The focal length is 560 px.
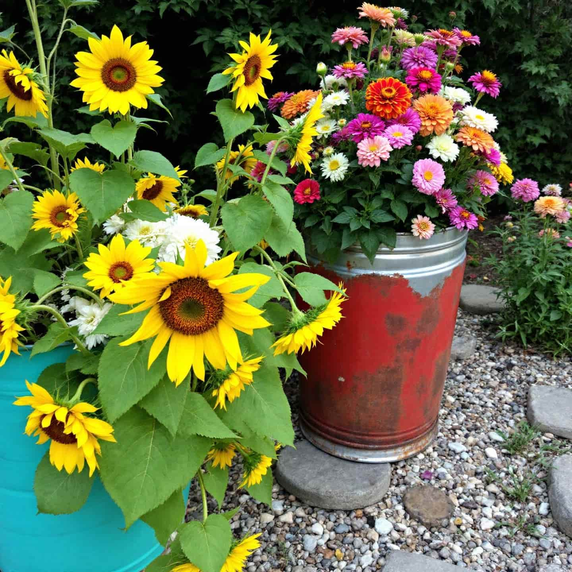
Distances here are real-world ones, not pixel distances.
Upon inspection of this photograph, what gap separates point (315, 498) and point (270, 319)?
0.82m

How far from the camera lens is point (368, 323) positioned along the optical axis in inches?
72.8

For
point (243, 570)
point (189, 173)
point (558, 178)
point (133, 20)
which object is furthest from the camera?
point (558, 178)

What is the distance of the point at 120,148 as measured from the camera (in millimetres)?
1132

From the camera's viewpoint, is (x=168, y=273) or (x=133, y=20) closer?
(x=168, y=273)

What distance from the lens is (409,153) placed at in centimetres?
184

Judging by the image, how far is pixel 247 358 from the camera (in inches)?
49.1

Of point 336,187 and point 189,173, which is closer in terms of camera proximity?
point 336,187

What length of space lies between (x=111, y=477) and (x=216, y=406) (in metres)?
0.27

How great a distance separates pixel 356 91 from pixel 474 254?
2520 millimetres

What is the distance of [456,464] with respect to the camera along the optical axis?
82.5 inches

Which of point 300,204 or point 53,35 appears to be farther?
point 53,35

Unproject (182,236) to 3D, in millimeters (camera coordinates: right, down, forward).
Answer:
(-224, -107, 1211)

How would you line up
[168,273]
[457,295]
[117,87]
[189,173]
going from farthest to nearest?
[189,173] → [457,295] → [117,87] → [168,273]

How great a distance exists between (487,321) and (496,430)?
98 centimetres

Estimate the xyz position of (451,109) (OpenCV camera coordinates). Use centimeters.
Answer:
(53, -57, 180)

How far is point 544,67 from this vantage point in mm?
3883

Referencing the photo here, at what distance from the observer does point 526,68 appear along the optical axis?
3.87 meters

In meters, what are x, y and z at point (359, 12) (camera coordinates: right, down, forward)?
(0.42, -1.56, 3.18)

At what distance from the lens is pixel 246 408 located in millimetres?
1286

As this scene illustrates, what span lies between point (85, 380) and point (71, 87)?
2.47 meters

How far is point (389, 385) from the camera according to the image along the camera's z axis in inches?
76.4

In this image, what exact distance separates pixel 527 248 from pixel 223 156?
2.10m
